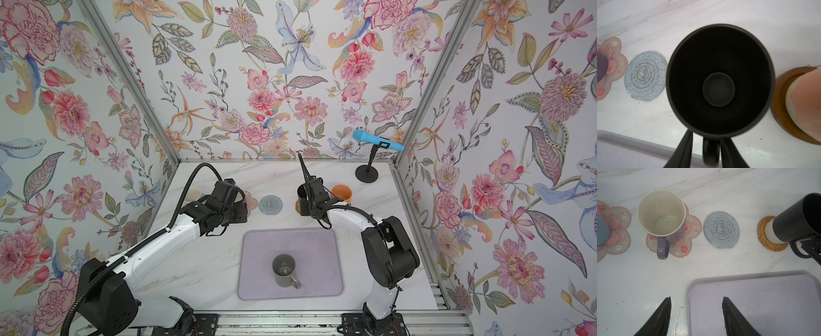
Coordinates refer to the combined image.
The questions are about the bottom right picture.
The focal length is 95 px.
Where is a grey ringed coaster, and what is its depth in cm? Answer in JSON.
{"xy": [722, 229], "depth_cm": 27.1}
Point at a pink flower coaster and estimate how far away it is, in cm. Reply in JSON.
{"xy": [622, 226], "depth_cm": 24.5}
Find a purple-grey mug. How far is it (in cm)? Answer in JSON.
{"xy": [661, 214], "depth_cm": 24.3}
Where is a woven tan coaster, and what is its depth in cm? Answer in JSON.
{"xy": [763, 237], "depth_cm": 28.2}
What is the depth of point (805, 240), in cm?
21.5
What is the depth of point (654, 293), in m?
0.23
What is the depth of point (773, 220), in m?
0.26
